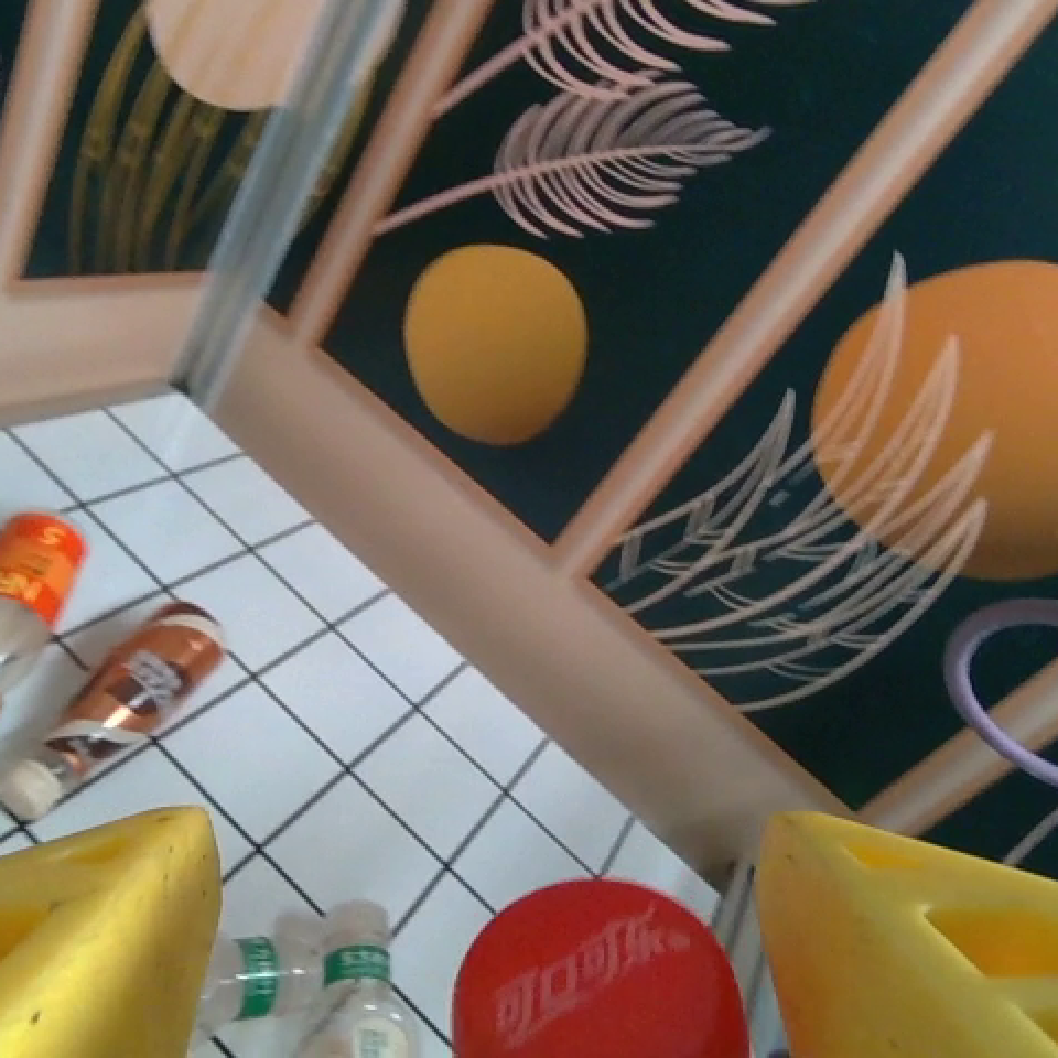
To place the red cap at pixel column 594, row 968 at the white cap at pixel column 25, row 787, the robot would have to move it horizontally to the left in the image.
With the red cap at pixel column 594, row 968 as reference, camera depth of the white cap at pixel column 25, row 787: farther.
